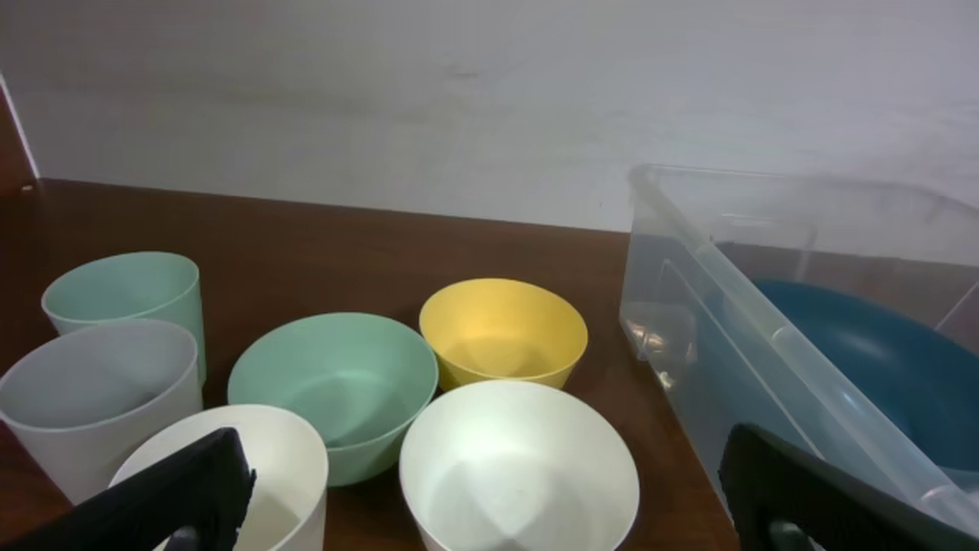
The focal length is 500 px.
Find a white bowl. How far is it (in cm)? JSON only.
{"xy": [522, 476], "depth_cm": 28.9}
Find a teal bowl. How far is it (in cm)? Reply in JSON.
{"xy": [341, 368], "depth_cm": 34.8}
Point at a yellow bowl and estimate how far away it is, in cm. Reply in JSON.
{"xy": [505, 331], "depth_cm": 40.9}
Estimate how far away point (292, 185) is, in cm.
61.0
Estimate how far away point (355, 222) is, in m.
0.583
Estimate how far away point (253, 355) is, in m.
0.302
